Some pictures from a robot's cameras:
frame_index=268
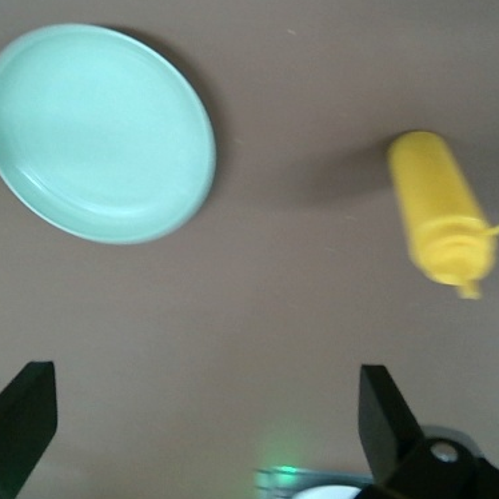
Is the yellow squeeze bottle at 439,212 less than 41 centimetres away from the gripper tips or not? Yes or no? Yes
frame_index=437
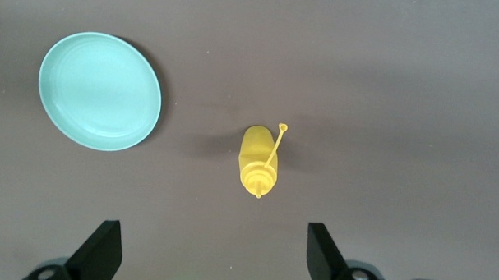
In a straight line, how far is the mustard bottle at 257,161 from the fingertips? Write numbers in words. Twenty-five centimetres
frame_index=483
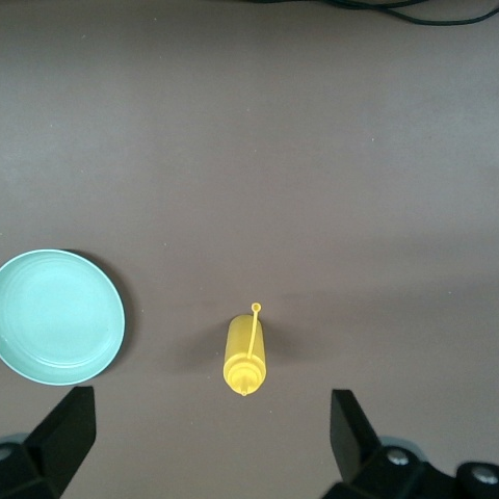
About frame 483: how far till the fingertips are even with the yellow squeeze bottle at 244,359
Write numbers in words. Twenty-seven centimetres
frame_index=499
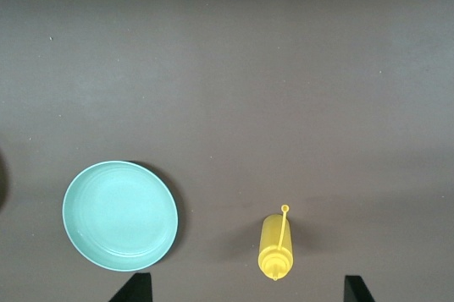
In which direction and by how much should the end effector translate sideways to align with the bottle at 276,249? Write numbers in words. Two centimetres right
